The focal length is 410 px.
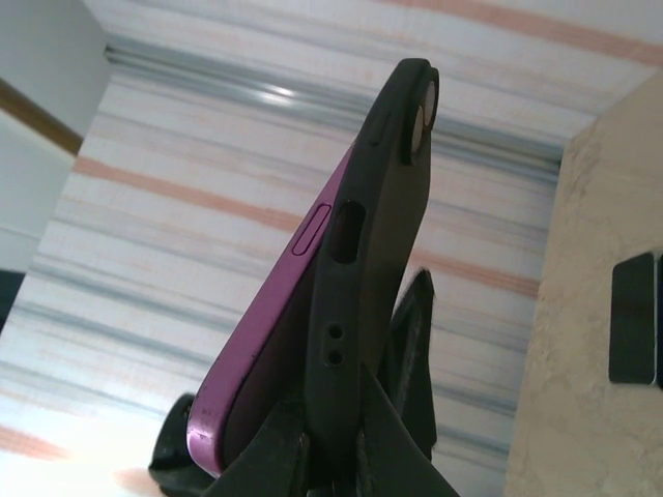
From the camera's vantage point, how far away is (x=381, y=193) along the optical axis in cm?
10.0

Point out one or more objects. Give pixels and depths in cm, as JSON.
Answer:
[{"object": "black phone case", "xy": [371, 233], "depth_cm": 9.4}, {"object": "purple phone", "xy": [259, 347], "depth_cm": 9.0}]

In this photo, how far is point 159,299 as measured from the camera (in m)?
0.779

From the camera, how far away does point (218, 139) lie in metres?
0.838

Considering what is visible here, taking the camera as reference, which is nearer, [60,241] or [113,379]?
[113,379]

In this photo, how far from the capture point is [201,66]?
0.831 meters

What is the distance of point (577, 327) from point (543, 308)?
0.366 ft

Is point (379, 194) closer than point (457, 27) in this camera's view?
Yes

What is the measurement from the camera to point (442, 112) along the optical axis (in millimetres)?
776

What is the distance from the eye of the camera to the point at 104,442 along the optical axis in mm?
730

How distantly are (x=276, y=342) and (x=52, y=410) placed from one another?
86.2 cm

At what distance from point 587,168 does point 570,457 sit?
1.416ft

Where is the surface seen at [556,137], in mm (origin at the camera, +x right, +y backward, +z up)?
(421, -749, 201)

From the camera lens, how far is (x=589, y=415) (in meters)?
0.490

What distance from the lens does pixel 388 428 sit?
0.225 feet

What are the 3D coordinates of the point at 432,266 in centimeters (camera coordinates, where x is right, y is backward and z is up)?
(19.9, -78.4, -4.0)

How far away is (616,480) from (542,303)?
0.303 m

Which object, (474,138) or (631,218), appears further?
(474,138)
